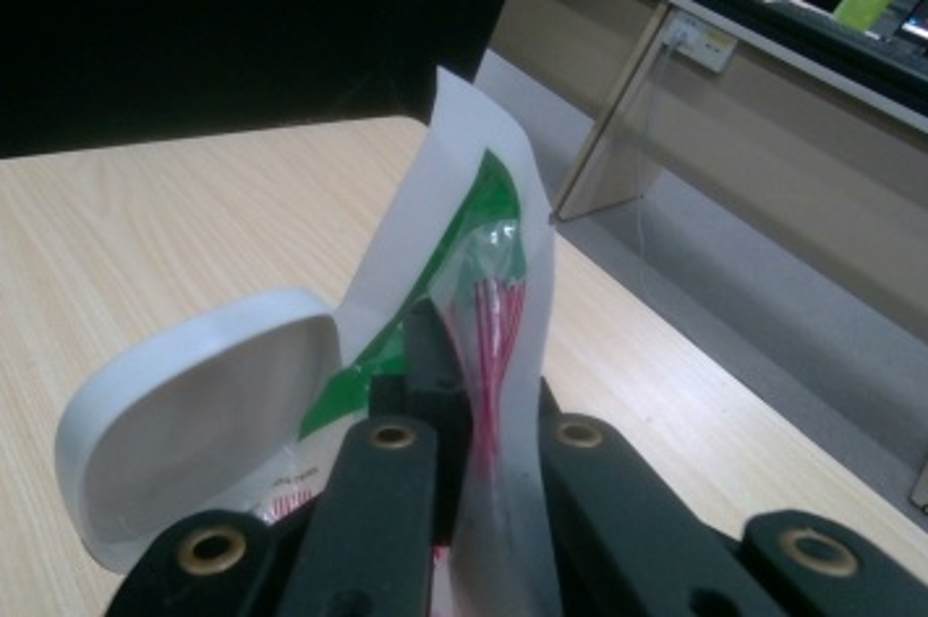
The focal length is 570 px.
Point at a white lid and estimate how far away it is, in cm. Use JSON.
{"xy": [186, 411], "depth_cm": 12.6}
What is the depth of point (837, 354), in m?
1.707
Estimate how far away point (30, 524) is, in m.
0.250
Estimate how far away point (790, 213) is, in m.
1.373
